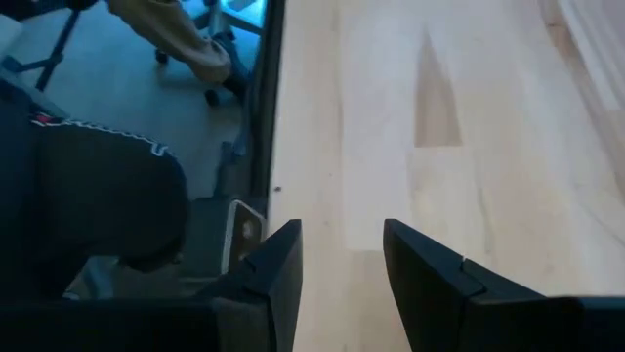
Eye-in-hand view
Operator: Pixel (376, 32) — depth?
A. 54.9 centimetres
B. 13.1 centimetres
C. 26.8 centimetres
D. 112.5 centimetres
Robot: C
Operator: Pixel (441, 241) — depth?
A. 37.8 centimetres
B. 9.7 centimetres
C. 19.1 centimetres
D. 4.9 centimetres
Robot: C
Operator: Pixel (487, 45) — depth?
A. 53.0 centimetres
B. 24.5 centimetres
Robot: B
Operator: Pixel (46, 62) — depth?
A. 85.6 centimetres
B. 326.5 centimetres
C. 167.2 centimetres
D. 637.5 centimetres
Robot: C
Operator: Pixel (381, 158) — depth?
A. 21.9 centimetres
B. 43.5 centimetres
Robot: A
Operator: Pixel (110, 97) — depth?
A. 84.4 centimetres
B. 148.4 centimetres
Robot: B
